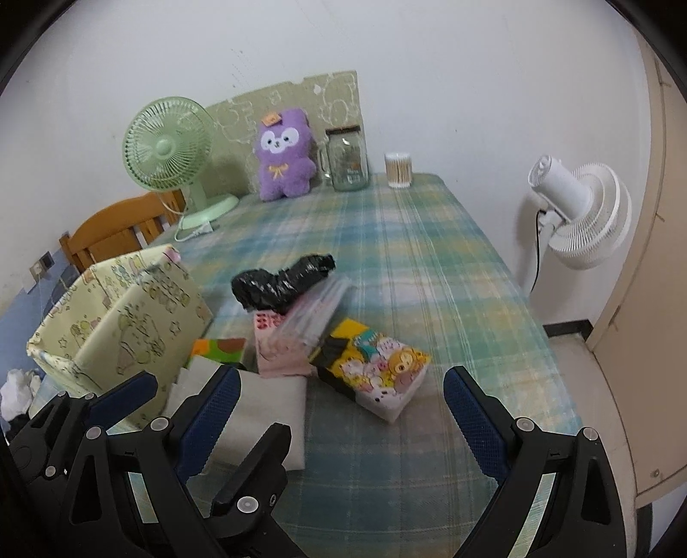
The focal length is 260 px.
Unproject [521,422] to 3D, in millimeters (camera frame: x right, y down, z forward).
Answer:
(58, 41, 64)

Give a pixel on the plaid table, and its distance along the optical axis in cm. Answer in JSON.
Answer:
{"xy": [412, 258], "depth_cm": 30.5}

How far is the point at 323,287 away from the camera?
243mm

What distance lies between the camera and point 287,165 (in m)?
0.517

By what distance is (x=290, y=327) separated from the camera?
0.197 metres

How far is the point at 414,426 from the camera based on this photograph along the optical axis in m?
0.156

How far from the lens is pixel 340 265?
0.314 metres

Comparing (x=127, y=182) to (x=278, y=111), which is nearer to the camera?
(x=278, y=111)

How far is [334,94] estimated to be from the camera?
1.599ft

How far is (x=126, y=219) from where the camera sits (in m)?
0.691

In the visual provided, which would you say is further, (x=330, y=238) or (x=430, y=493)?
(x=330, y=238)

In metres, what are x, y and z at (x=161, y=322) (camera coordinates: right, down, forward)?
(-0.156, 0.023, 0.191)

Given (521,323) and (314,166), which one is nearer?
(521,323)

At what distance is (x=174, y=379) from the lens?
0.659ft

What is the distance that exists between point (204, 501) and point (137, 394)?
0.088 meters

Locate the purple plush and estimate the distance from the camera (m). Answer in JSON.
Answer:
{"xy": [284, 155], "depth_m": 0.506}

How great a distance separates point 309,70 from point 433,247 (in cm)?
51.9

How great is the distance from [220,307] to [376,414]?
21.4 cm

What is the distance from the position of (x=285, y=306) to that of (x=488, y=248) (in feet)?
0.849
